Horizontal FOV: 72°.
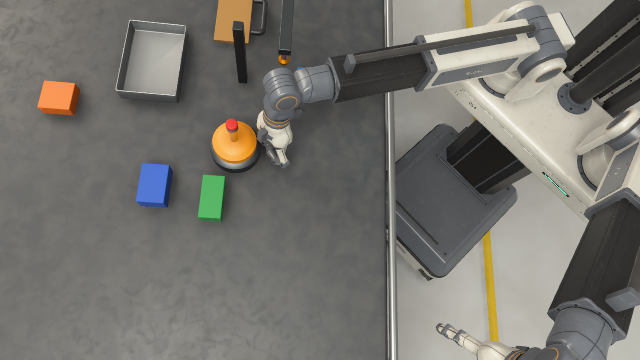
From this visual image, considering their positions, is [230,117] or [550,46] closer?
[550,46]

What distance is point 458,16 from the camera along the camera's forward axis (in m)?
2.455

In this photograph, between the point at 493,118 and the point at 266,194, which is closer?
the point at 266,194

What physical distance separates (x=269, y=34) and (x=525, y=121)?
69.6 cm

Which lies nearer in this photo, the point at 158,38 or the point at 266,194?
the point at 266,194

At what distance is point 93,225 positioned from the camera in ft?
3.194

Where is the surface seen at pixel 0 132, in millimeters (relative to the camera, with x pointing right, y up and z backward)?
(-737, 109, -1011)

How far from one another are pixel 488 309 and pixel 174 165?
1572 millimetres

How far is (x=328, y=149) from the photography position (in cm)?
109.4

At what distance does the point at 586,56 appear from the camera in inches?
42.90

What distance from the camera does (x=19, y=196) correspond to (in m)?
0.974

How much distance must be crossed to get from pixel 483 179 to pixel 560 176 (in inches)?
26.87

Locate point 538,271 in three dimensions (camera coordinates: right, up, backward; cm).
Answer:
(102.8, -43.0, -206.3)

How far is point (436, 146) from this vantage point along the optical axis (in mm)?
1903

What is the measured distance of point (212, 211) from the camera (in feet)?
3.202

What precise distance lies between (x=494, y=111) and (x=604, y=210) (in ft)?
1.338

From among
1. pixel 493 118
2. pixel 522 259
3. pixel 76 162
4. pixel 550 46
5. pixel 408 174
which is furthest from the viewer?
pixel 522 259

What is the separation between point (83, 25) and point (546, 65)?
3.659 ft

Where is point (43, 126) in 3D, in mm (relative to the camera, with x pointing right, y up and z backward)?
(-648, 125, -1027)

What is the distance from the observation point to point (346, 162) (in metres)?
1.090

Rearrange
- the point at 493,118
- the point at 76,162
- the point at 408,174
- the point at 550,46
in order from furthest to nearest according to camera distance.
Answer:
the point at 408,174, the point at 493,118, the point at 76,162, the point at 550,46

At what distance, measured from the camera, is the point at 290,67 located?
1.151 m

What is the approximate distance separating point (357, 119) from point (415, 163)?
0.807 m
